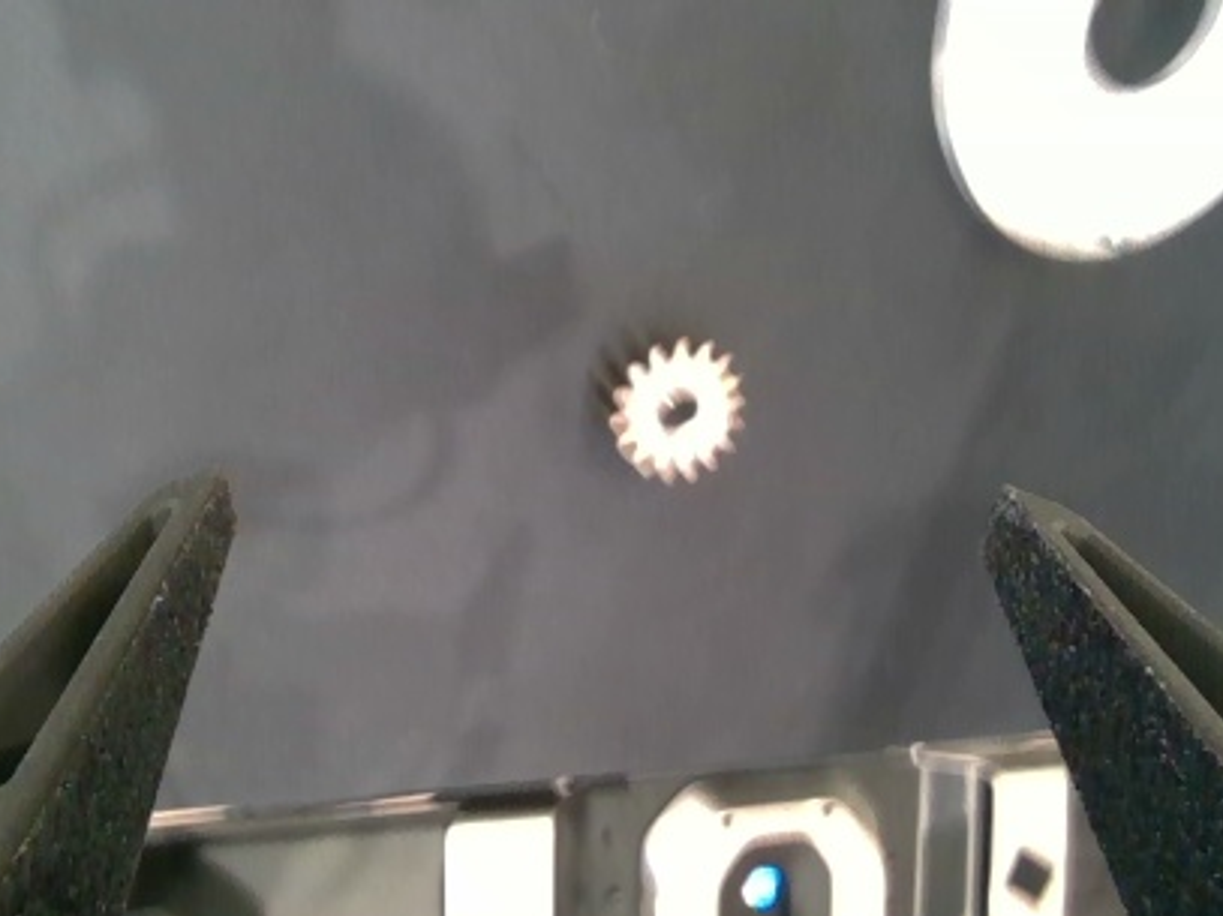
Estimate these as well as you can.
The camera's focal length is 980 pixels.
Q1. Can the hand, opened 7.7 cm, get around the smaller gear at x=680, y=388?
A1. Yes

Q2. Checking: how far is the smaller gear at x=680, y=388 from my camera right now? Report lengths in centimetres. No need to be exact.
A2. Approx. 30 cm

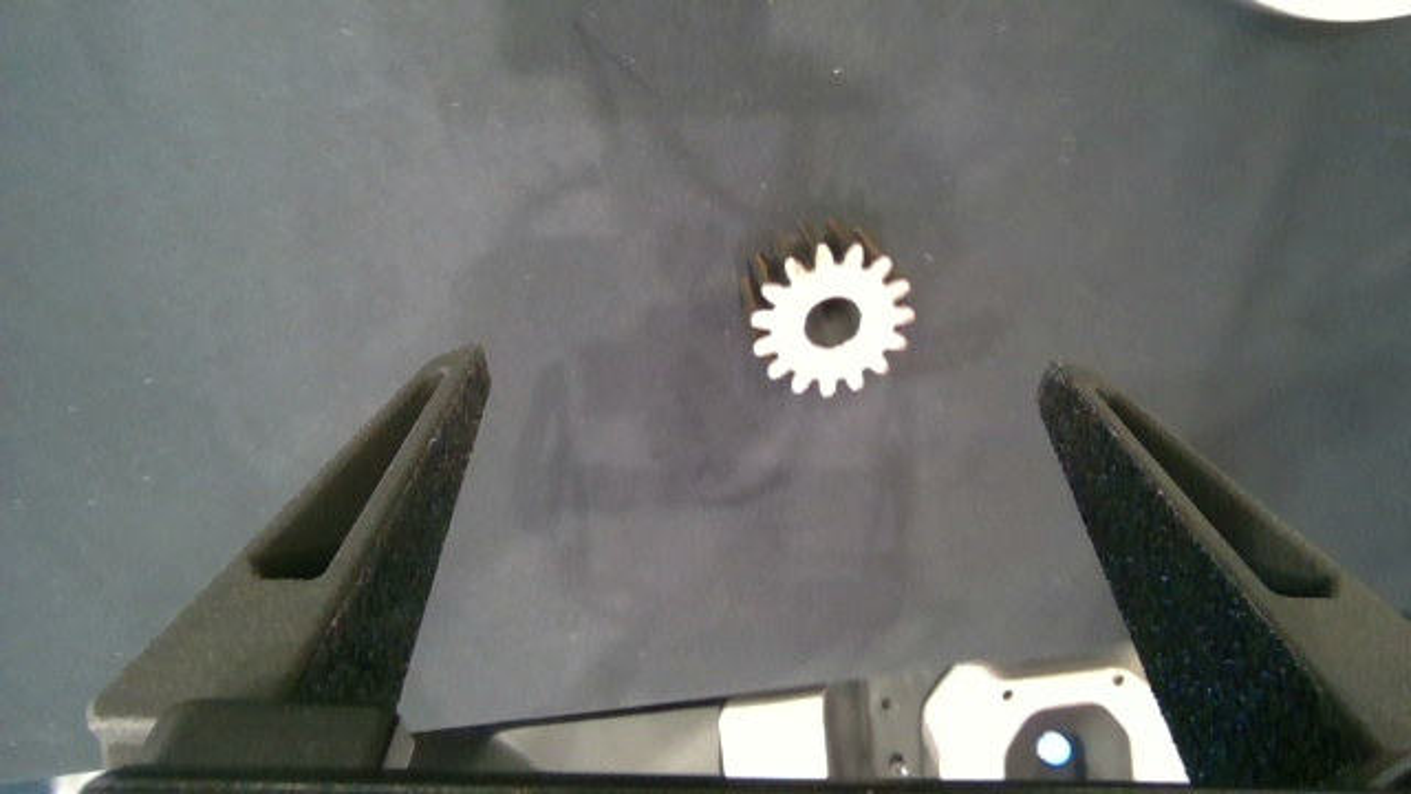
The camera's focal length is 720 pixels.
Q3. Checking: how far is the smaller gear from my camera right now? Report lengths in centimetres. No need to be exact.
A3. Approx. 19 cm

